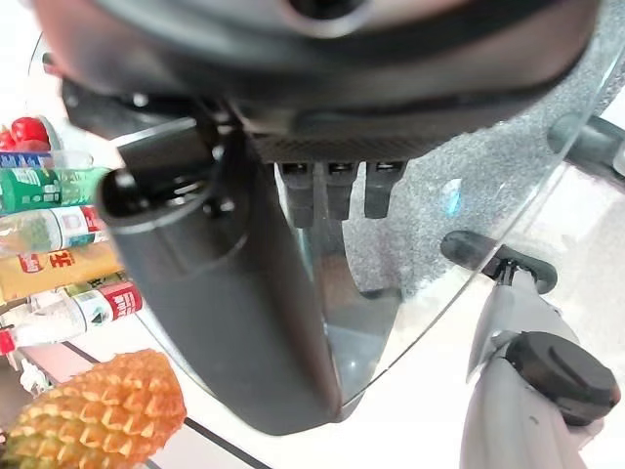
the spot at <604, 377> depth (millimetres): 229
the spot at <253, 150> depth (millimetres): 61
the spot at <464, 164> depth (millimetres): 547
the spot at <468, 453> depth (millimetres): 202
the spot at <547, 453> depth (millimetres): 184
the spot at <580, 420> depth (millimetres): 216
